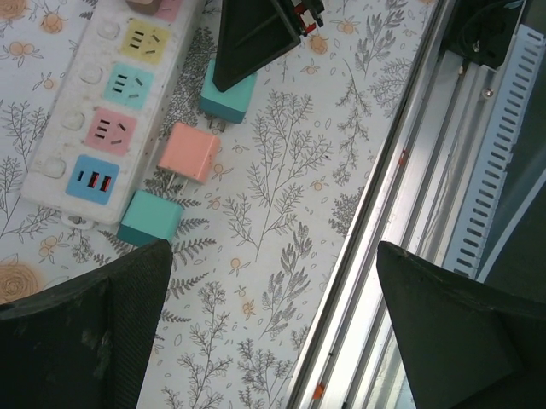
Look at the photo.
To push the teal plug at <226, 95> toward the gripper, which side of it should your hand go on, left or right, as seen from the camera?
left
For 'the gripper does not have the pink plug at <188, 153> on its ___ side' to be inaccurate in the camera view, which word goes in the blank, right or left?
left
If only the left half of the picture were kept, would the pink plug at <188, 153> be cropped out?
no
